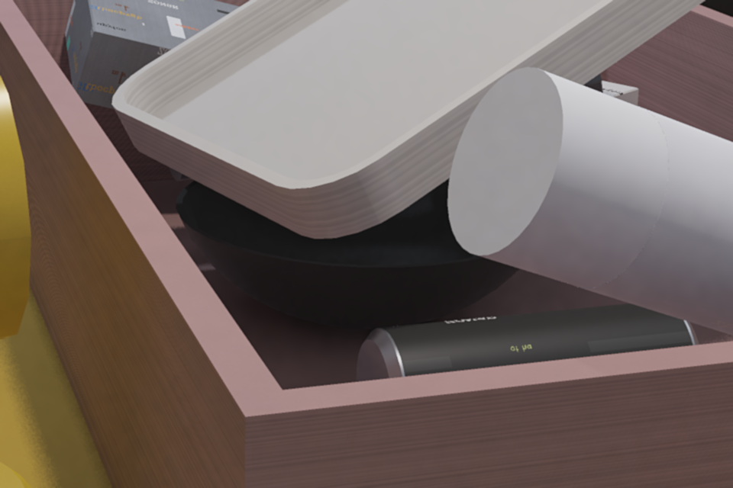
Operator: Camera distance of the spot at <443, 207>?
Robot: 0.900 meters, roughly.
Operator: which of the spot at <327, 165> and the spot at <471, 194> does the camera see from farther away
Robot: The spot at <327, 165> is further away.
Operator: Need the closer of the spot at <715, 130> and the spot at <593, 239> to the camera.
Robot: The spot at <593, 239> is nearer the lens.
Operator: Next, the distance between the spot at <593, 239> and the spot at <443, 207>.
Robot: Roughly 0.397 meters in a straight line.
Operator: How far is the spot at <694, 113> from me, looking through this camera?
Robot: The camera is 0.979 meters from the spot at <694, 113>.
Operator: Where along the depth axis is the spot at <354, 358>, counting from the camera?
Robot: 0.773 meters, roughly.
